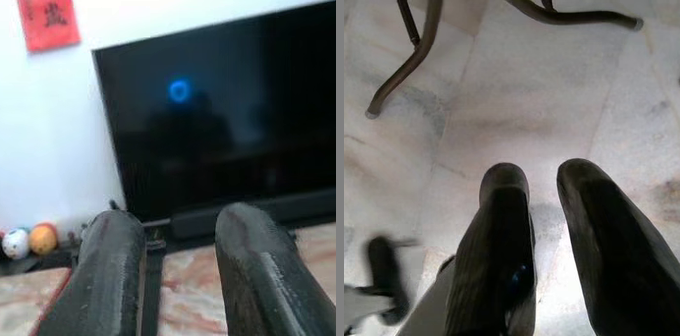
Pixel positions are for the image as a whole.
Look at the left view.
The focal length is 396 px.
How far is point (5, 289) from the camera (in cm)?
83.1
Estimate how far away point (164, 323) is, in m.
0.571
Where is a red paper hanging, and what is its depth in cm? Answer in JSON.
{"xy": [46, 10], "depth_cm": 140.9}
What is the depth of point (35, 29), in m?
1.429
